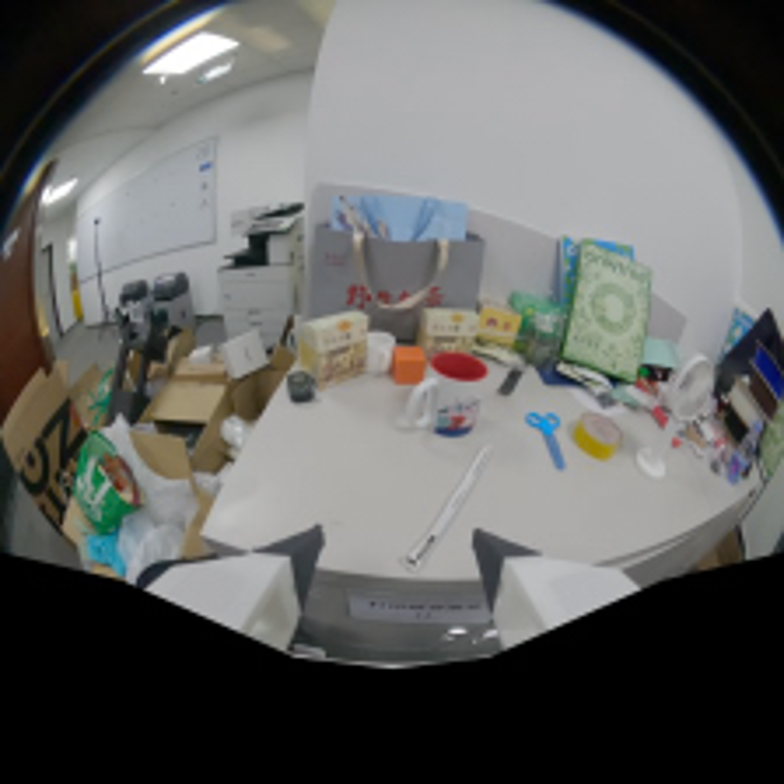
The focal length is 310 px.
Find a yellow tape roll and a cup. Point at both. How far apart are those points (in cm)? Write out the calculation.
Yellow tape roll: at (593, 435), depth ≈ 38.5 cm
Cup: at (446, 400), depth ≈ 39.4 cm
Offset across the image ≈ 23.8 cm
Depth offset = 39.4 − 38.5 = 0.9 cm
Distance = √(offset across the image² + depth offset²) = √(23.8² + 0.9²) = 23.8 cm
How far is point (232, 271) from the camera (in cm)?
187.2
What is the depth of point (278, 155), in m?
1.978
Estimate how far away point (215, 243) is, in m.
2.484
